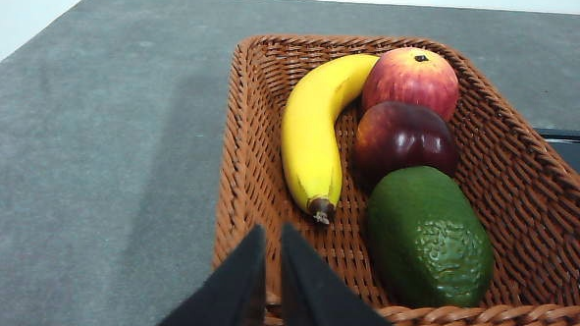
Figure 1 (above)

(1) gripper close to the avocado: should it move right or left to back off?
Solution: Left
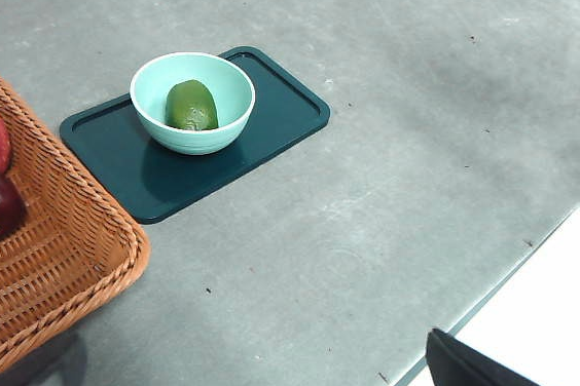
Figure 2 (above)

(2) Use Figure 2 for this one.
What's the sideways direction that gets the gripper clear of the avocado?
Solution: Right
